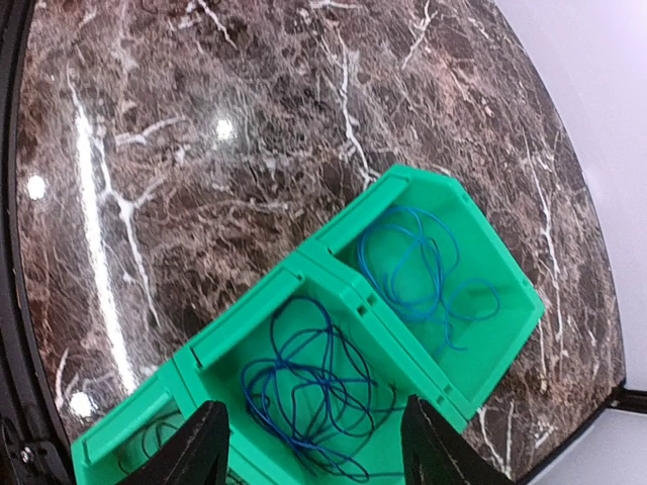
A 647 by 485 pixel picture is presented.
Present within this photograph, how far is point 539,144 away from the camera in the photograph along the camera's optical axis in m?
0.394

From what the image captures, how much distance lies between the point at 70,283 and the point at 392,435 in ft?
0.958

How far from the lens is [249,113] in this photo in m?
0.304

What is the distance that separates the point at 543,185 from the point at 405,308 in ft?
0.878

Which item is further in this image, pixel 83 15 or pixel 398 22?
pixel 398 22

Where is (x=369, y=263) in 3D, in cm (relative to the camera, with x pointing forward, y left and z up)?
(30.1, -4.8, -1.8)

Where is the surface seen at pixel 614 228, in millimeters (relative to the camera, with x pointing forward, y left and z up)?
(408, -477, 23)

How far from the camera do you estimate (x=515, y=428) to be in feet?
1.021

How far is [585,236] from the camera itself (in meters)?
0.389

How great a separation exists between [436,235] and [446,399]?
0.142 metres

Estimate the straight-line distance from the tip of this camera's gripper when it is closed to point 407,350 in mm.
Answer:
135

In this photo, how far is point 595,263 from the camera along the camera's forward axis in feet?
1.272

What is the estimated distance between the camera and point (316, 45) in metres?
0.337

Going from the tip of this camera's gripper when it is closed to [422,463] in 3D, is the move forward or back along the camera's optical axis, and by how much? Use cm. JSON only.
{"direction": "back", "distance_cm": 1.7}

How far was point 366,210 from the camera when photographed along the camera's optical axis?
10.53 inches

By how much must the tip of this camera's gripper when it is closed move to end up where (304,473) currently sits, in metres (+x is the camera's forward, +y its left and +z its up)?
(0.120, 0.007, -0.115)

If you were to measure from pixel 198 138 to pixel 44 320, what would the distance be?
211 millimetres

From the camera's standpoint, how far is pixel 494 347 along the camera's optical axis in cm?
24.8

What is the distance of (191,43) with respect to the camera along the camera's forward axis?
0.996 feet

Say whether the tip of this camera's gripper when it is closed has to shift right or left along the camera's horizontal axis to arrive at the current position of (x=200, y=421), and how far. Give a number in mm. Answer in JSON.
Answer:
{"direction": "left", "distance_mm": 30}

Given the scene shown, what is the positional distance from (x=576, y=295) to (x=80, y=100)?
0.623 metres

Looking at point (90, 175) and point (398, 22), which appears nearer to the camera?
point (90, 175)

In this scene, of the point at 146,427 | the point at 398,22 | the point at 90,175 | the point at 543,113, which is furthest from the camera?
the point at 543,113

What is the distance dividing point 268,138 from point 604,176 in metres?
0.505

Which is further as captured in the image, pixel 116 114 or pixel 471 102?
pixel 471 102

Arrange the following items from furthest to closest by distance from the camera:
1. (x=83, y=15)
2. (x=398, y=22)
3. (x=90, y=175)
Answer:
(x=398, y=22)
(x=83, y=15)
(x=90, y=175)

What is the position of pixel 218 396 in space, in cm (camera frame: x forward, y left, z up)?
(20.7, 6.3, -10.1)
